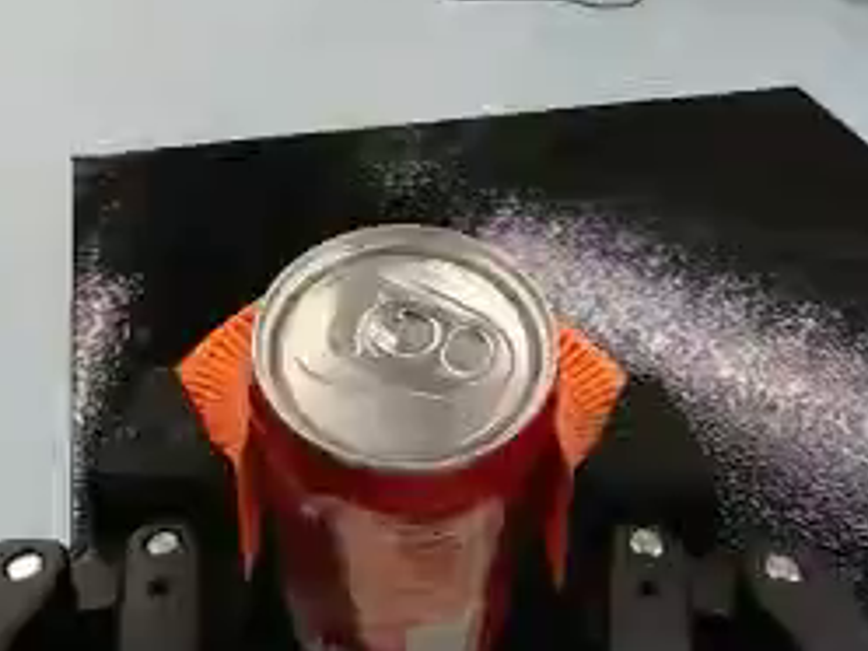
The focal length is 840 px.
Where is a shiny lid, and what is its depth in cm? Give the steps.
Pixel: (404, 344)
Edge pixels: (253, 348), (554, 348)
Size in the image = 554 - 253 = 301 px
Physical size ~ 6.0 cm
Distance from the camera = focal length * physical size / size in the image = 840 * 6.0 / 301 = 16.7 cm
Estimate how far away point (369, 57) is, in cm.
217.1
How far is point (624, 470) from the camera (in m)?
0.140
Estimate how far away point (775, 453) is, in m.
0.342
